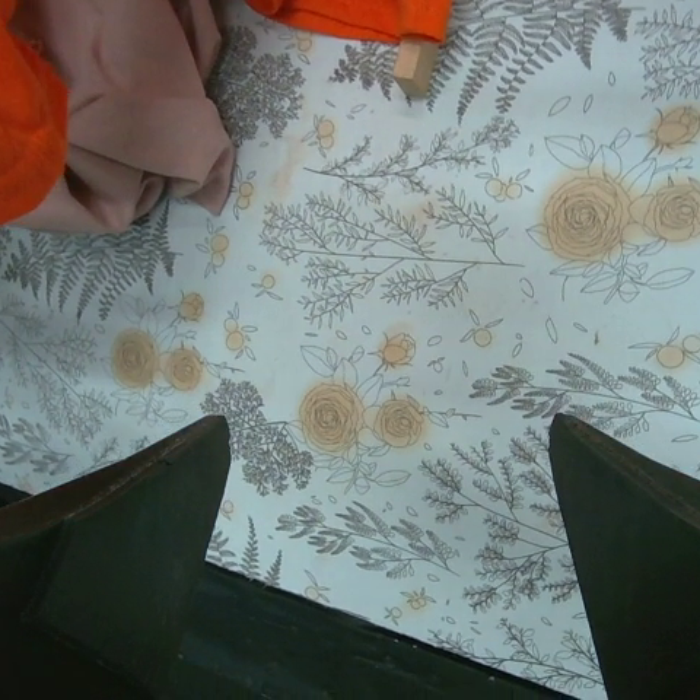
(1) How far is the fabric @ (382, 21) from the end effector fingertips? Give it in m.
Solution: 0.255
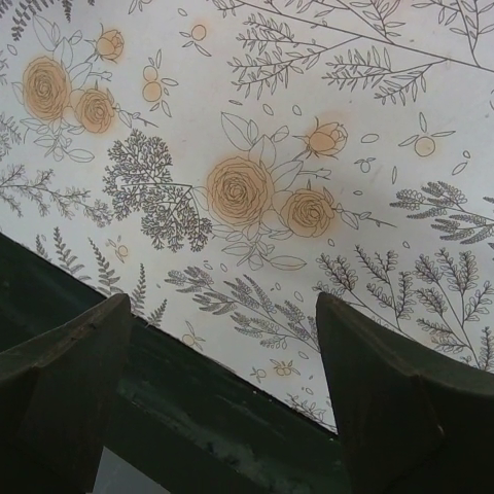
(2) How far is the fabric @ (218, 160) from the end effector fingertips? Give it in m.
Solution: 0.108
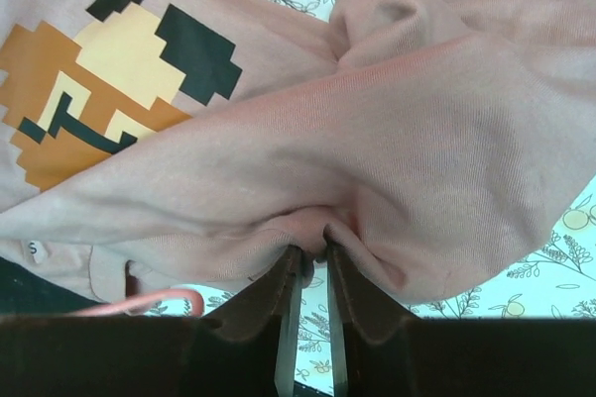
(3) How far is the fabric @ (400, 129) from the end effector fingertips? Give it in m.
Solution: 0.056
